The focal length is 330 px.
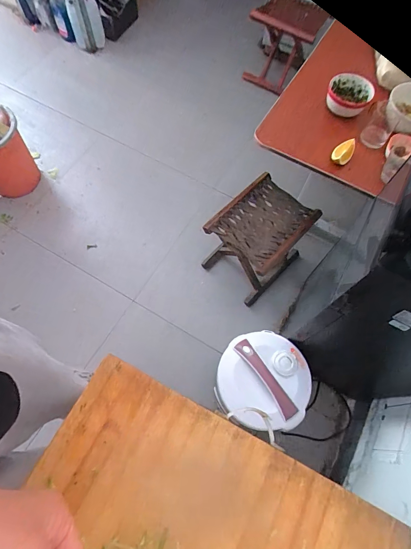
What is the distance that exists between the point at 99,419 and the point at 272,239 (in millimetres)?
756

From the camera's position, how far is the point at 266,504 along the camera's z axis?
1.050 feet

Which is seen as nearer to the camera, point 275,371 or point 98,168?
point 275,371

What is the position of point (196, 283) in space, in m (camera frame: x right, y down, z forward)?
(-0.033, 0.033, 1.268)

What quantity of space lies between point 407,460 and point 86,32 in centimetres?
187.2

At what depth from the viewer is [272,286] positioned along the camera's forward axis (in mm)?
1255

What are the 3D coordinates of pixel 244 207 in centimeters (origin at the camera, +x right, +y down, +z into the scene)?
(12.1, -21.0, 102.3)

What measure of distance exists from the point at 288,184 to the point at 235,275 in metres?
0.43

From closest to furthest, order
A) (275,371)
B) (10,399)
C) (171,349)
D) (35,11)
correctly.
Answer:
(10,399)
(275,371)
(171,349)
(35,11)

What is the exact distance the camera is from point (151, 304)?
48.62 inches

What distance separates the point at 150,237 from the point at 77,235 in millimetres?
278

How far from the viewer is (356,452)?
89.2 centimetres

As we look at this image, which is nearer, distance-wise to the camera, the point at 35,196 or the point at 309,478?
the point at 309,478

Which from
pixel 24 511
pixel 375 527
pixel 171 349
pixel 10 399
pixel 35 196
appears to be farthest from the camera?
pixel 35 196

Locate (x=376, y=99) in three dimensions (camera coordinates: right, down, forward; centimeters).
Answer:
(48.0, -49.0, 92.1)

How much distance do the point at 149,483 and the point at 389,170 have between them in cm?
92.0

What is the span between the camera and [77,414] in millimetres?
356

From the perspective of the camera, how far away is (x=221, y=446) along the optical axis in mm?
344

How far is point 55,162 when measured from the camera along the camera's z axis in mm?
1351

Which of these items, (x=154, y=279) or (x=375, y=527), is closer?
(x=375, y=527)

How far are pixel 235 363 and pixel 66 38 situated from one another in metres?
1.63

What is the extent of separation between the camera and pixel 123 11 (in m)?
1.46

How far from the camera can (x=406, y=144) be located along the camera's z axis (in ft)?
2.87
